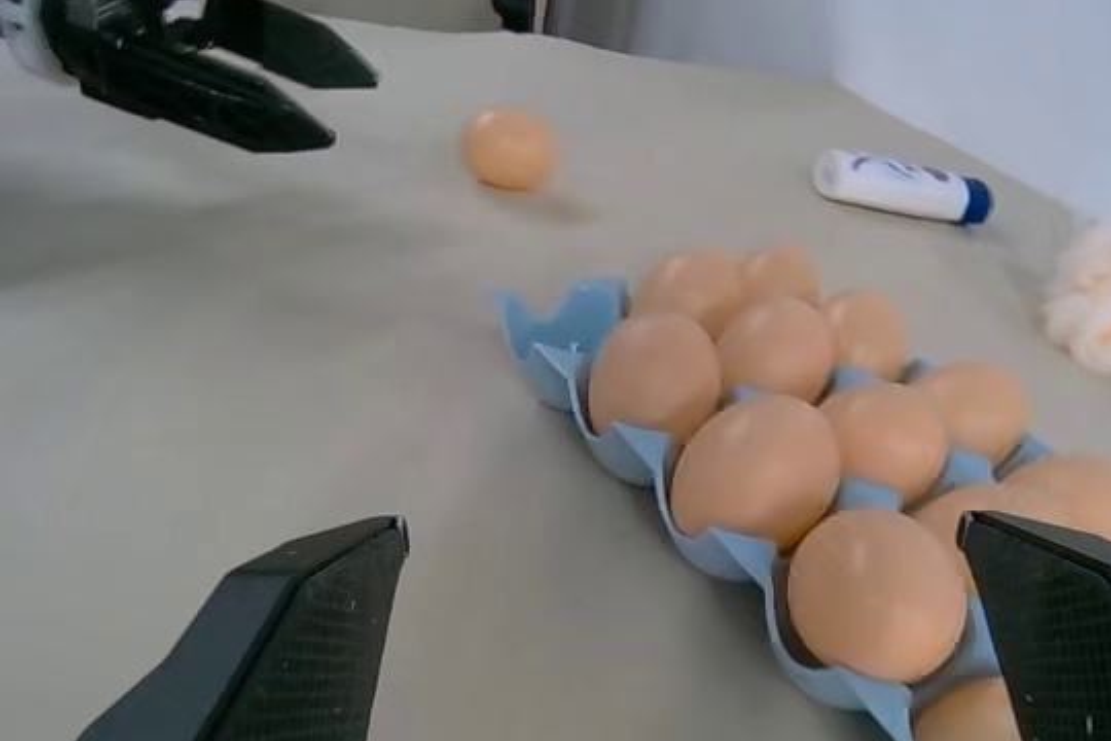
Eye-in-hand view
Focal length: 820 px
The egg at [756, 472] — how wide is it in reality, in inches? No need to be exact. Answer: 2 in
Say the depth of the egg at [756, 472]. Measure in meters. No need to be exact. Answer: 0.22 m
